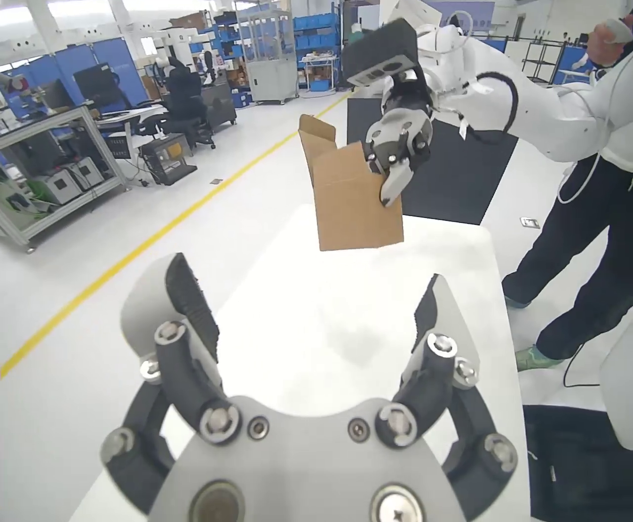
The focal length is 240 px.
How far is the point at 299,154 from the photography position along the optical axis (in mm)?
2978

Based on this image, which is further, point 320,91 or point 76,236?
point 320,91

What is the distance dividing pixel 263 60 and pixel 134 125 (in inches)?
150.92

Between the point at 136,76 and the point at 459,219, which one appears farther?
the point at 136,76

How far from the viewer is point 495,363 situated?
40.2 centimetres

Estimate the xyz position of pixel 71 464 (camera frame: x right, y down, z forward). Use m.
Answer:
(-1.010, 0.852, 0.873)

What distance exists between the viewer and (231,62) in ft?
18.49

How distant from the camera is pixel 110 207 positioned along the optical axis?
238.2cm

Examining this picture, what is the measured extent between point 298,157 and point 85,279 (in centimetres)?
243.2

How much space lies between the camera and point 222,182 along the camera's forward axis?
258.1cm

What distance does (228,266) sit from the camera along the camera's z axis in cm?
163.5

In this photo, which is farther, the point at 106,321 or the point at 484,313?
the point at 106,321

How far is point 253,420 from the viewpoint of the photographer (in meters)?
0.06

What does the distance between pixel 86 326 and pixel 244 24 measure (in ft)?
21.73

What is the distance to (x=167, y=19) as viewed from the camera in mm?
5229

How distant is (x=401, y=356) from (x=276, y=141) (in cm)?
359.8

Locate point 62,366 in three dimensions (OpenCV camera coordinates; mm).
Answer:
(-1337, 557, 1178)
